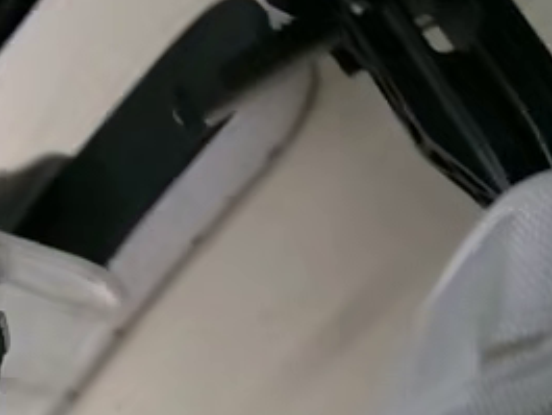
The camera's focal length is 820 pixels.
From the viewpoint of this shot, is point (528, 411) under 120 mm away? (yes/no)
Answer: Yes.
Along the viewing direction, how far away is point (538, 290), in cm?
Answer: 9.4 cm.
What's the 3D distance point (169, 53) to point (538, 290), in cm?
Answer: 24.4 cm.
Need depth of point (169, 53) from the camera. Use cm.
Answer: 31.7 cm.
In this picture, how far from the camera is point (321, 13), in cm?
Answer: 17.7 cm.
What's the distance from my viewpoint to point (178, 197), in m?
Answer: 0.269 m.
